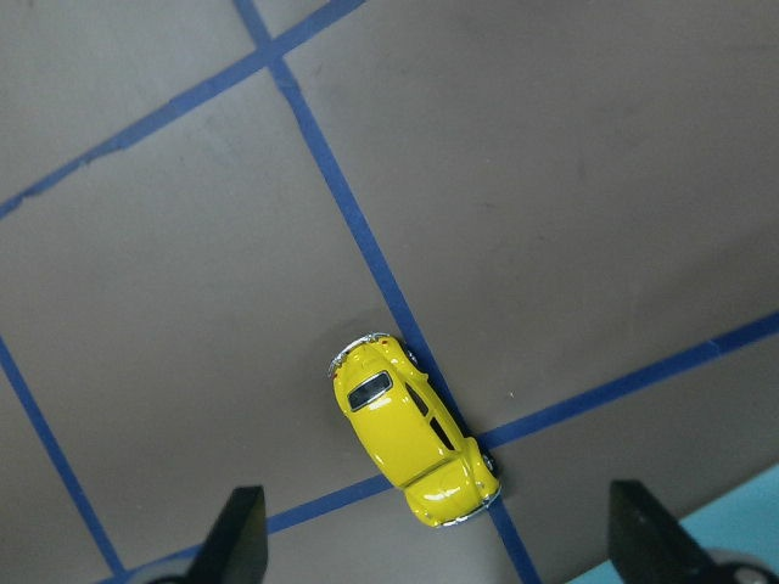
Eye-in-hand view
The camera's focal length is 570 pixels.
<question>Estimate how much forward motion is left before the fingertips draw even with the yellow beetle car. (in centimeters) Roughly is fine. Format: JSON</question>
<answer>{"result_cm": 12}</answer>
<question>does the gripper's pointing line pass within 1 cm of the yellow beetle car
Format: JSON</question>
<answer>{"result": false}</answer>
